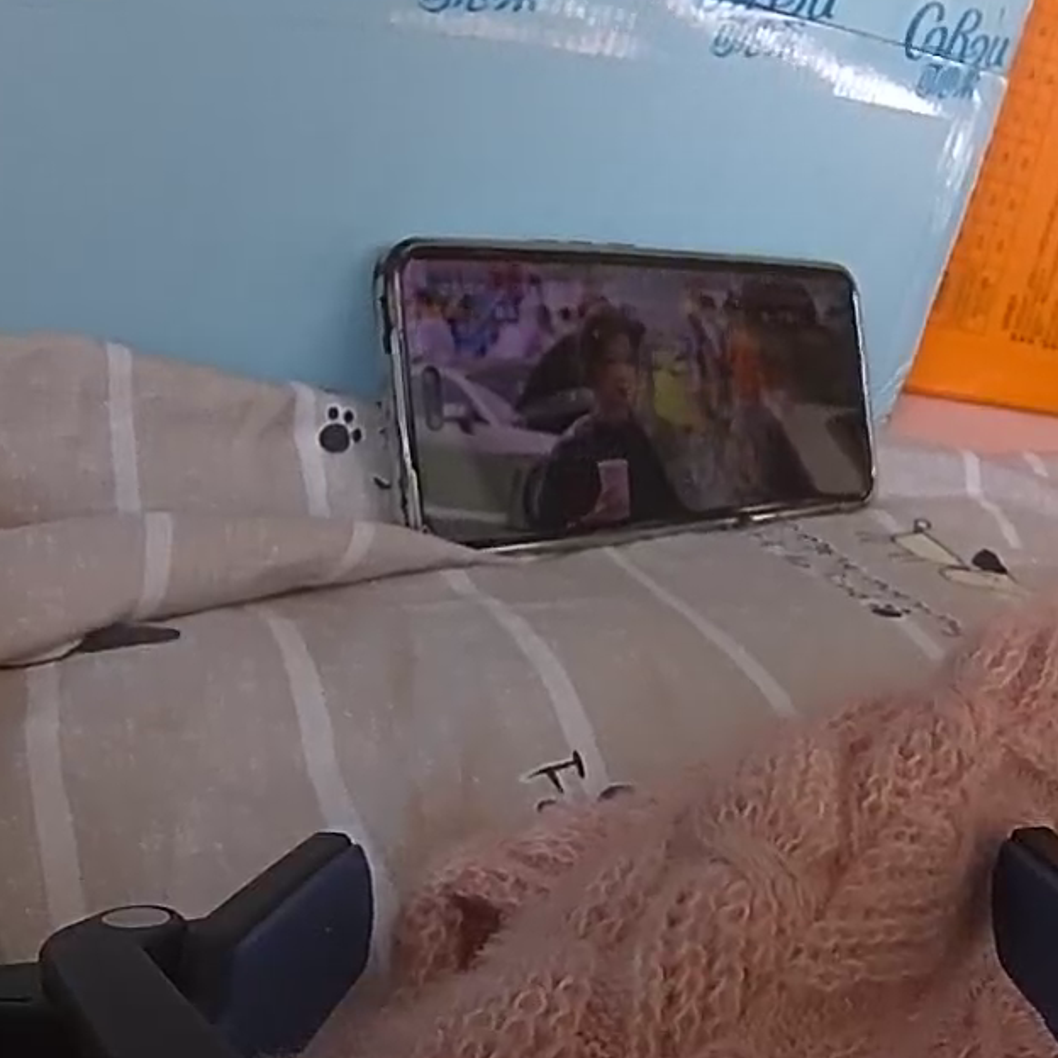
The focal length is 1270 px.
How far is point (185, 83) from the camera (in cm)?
22.2
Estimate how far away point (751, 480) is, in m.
0.336
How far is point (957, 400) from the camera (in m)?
0.499
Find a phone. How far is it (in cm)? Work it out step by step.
Pixel: (573, 392)
Edges: (616, 247), (637, 531)
Apparent size = sqrt((637 - 616)^2 + (531 - 247)^2) = 285 px
True size ≈ 7.1 cm
Depth = focal length * true size / apparent size = 1270 * 7.1 / 285 = 31.6 cm
